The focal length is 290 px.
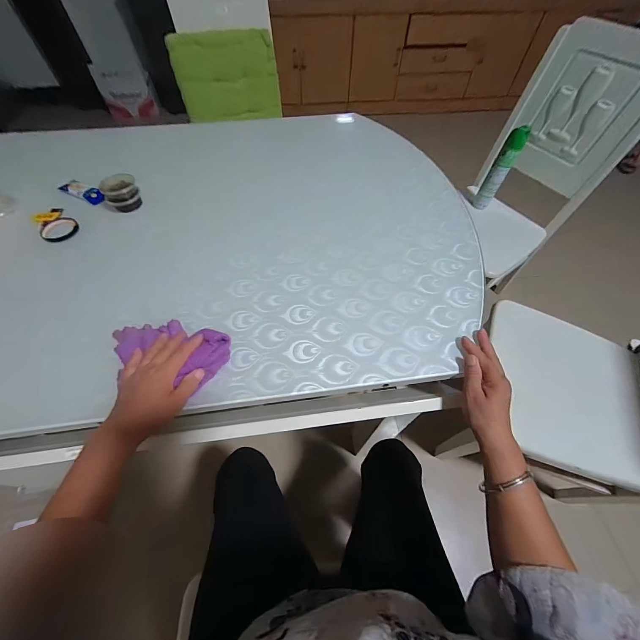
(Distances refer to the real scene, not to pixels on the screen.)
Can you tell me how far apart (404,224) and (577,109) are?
877 mm

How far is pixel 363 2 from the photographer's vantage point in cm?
196.8

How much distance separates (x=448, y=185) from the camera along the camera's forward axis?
2.153ft

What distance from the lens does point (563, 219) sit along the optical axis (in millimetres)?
1066

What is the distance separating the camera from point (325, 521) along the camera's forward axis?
975mm

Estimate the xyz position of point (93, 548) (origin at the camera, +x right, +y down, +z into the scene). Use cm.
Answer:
(-32.2, 32.6, 41.2)

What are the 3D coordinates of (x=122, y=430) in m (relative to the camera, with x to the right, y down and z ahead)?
(-0.224, 0.125, 0.328)

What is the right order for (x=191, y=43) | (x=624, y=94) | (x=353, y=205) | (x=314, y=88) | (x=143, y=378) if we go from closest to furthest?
(x=143, y=378)
(x=353, y=205)
(x=624, y=94)
(x=191, y=43)
(x=314, y=88)

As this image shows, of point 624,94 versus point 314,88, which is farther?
point 314,88

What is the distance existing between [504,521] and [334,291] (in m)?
0.388

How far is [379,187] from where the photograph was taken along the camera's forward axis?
0.670 meters

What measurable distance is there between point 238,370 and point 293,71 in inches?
105.90

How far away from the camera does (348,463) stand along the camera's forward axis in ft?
3.388

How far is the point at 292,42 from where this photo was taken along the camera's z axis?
2.084m

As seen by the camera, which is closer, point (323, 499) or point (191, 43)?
point (323, 499)

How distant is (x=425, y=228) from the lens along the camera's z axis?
0.596 meters

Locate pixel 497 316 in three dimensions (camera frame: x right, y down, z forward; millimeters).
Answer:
(537, -10, 874)

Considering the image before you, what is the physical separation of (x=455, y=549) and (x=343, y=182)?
1161mm

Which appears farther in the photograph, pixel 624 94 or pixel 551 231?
pixel 551 231

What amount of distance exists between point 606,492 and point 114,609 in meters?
1.063

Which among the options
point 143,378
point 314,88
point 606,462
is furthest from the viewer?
point 314,88

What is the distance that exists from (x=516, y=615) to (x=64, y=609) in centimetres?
52.5

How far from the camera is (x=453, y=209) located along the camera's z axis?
61.7 centimetres
